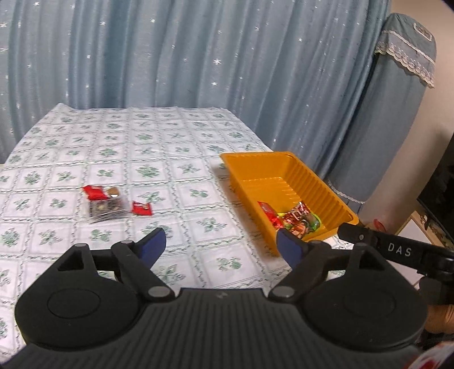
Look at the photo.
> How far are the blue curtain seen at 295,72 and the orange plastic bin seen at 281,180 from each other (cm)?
About 67.7 centimeters
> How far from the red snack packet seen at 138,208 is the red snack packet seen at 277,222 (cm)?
About 25.9 centimeters
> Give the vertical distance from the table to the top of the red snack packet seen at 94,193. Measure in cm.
About 2.6 centimeters
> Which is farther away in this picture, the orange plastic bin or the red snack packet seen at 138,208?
The orange plastic bin
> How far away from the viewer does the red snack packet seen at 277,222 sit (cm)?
About 39.2 centimeters
